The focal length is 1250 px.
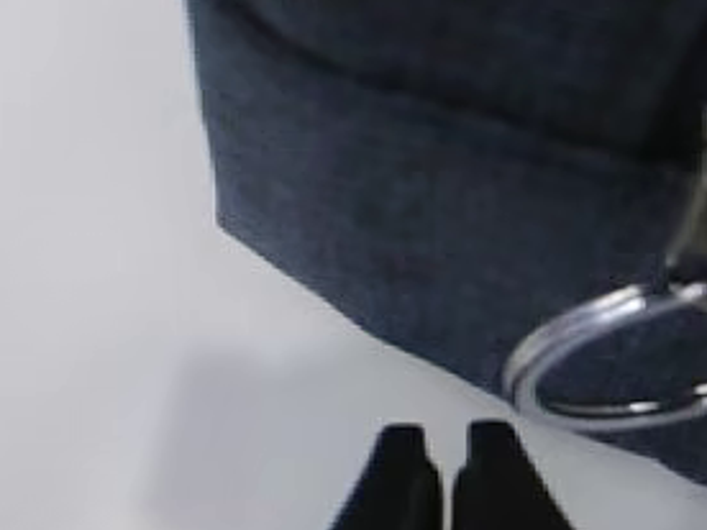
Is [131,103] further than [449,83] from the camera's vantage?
Yes

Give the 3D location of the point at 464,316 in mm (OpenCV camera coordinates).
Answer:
(12, 6, 137)

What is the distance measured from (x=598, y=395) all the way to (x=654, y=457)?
25mm

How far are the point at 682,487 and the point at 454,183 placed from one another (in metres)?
0.07

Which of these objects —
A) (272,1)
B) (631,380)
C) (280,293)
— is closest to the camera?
(272,1)

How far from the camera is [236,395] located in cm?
17.8

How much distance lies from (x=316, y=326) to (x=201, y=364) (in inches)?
0.67

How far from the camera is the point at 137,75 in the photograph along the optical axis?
0.638 feet

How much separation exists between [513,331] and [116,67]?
8.9 cm

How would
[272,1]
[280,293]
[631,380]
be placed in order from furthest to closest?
[280,293] → [631,380] → [272,1]

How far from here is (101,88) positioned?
195 millimetres

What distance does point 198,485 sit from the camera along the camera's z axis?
17.5 centimetres

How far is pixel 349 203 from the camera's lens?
123 millimetres

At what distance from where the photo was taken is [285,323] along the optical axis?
18.0 cm

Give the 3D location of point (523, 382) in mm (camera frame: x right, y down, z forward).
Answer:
(19, 13, 138)

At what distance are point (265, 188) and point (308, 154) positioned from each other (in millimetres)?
15

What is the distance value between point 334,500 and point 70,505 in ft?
0.12

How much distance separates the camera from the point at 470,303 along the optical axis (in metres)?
0.13

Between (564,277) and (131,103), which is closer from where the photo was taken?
(564,277)

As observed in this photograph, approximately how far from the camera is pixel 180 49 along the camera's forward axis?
0.20 m

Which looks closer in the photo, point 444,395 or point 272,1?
point 272,1

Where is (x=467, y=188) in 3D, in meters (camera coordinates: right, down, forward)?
(0.010, -0.007, 0.112)

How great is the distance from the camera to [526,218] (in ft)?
0.37
